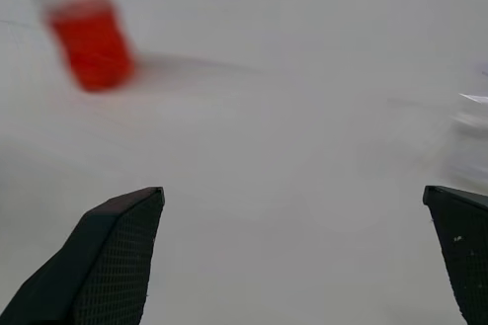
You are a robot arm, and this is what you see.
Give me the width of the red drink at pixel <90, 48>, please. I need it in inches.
2.0

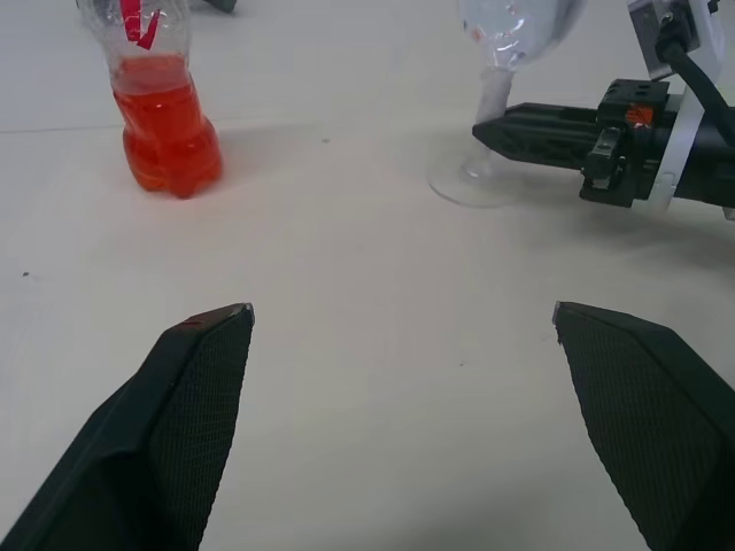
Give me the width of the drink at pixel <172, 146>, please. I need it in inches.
1.9

